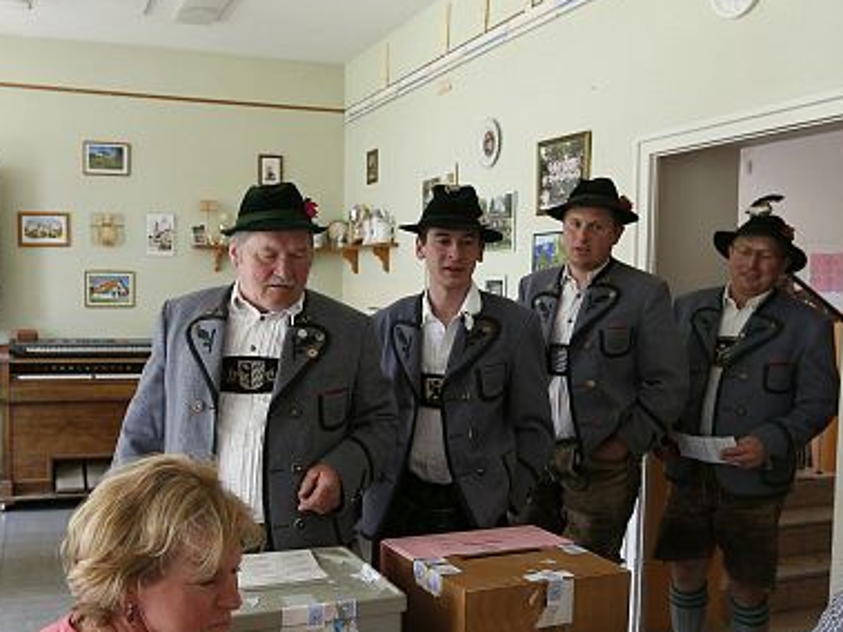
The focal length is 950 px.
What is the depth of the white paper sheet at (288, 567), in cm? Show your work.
Edge pixels: (238, 583), (326, 572)
Actual size: about 16.9 cm
Apparent size = sqrt((326 - 238)^2 + (583 - 572)^2) = 89 px
Distance = focal length * actual size / apparent size = 950 * 16.9 / 89 = 180.4 cm
